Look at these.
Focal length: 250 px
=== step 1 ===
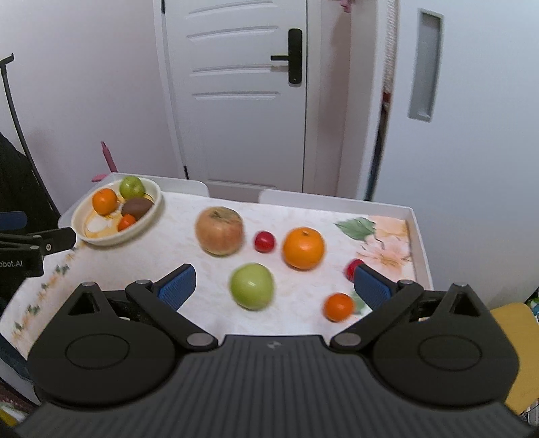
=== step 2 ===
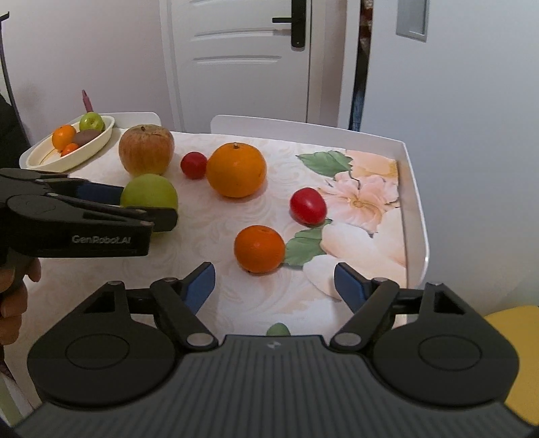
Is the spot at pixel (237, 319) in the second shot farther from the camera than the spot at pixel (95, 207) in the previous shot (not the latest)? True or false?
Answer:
False.
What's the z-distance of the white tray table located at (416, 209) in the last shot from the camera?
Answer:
18.7cm.
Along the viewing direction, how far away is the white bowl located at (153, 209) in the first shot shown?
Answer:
40.8cm.
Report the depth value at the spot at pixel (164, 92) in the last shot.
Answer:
124.9cm.
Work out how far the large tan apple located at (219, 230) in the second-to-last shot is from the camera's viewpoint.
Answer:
33.4cm.
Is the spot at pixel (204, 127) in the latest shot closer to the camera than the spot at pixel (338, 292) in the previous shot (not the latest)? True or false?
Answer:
False.
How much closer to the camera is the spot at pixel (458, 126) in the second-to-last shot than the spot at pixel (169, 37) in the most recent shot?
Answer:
71.4cm.
